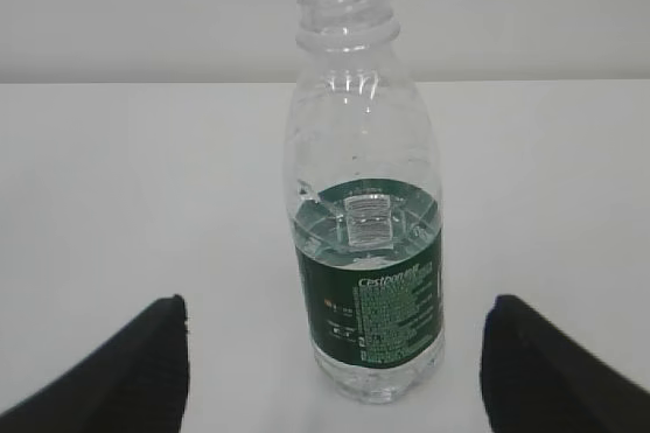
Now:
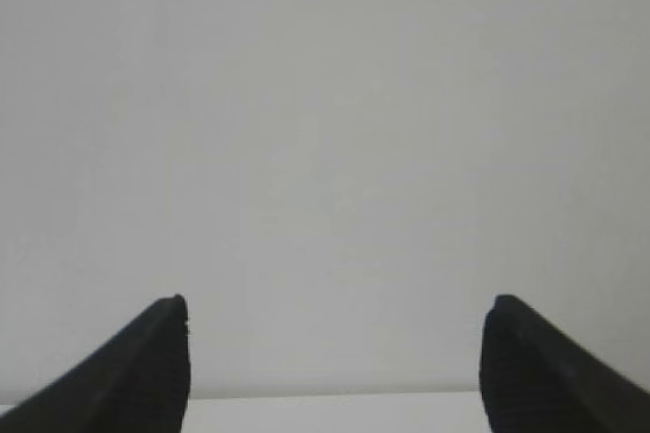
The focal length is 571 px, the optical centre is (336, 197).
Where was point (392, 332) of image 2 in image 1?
out of view
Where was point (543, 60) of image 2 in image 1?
out of view
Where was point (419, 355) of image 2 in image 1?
[611, 21]
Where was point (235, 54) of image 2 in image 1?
out of view
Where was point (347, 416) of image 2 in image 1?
[483, 109]
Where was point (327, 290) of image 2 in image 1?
out of view
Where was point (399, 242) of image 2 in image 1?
out of view
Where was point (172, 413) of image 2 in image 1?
on the gripper
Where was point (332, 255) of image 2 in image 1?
out of view
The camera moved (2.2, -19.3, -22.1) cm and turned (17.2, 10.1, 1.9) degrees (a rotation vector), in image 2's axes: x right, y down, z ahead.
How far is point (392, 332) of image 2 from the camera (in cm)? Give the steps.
Match in image 1: out of view, so can't triangulate
Depth by eye: about 69.2 cm
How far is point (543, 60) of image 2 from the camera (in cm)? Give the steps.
Match in image 1: out of view, so can't triangulate
Depth by eye: about 57.8 cm
